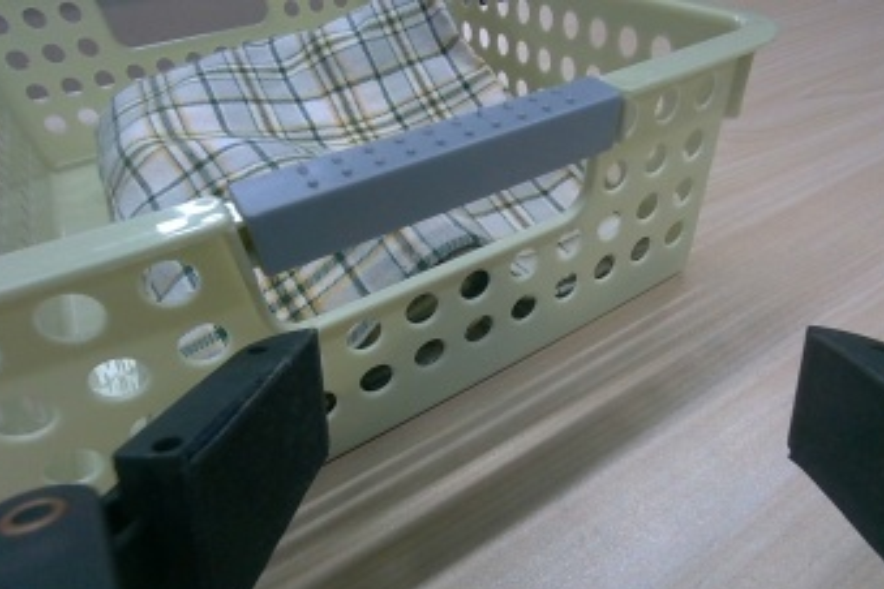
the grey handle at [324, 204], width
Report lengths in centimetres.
1.5 cm

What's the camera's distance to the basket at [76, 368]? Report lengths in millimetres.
94 mm

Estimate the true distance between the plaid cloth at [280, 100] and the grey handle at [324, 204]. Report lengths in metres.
0.158 m

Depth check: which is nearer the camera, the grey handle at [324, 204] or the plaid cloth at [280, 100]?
the grey handle

